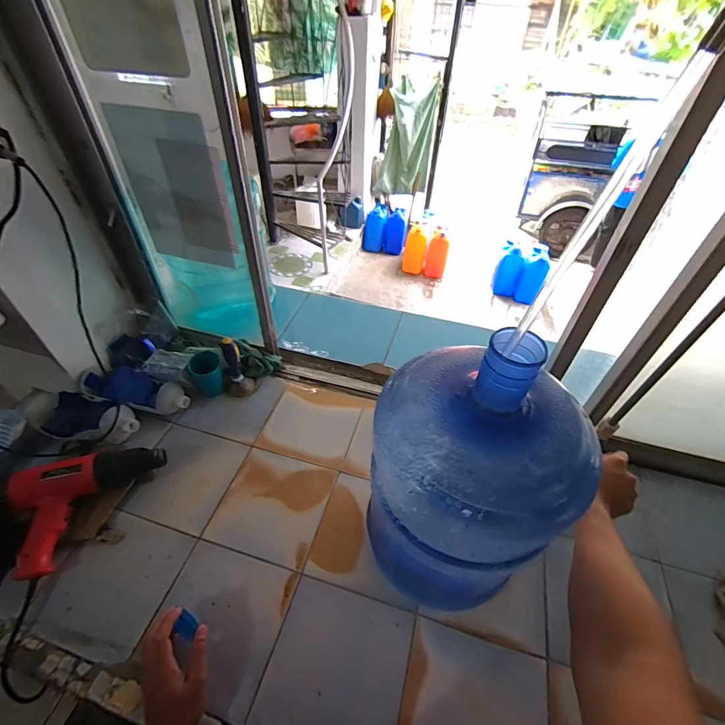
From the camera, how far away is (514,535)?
14.59 inches

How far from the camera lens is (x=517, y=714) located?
53.9cm

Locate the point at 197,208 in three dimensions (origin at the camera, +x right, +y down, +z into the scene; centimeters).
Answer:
(-34.9, -32.5, 79.2)

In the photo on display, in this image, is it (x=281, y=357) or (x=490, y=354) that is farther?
(x=281, y=357)

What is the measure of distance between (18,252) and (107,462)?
41.1 centimetres

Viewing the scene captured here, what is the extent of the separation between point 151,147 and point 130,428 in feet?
1.874

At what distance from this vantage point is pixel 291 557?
67.5 centimetres

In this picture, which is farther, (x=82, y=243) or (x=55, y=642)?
(x=82, y=243)

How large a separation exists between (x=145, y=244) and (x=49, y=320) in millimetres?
264

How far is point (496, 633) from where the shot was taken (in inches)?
24.07

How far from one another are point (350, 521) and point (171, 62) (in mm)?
863

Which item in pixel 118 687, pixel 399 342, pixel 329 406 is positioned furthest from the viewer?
pixel 399 342

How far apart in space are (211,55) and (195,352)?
2.005 ft

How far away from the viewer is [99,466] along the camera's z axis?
28.09 inches

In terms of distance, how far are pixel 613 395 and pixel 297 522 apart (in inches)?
25.35

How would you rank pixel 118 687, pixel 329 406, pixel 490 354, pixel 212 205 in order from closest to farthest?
pixel 490 354
pixel 118 687
pixel 212 205
pixel 329 406

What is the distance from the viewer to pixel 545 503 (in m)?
0.359

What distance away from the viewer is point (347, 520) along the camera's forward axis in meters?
0.723

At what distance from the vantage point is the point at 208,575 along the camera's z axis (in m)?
0.656

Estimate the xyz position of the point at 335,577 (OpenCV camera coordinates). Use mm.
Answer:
(-48, 378, 658)

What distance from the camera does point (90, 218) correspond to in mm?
822

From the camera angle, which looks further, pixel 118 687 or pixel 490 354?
pixel 118 687

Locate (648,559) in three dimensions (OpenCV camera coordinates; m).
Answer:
(0.537, 0.370, 0.703)
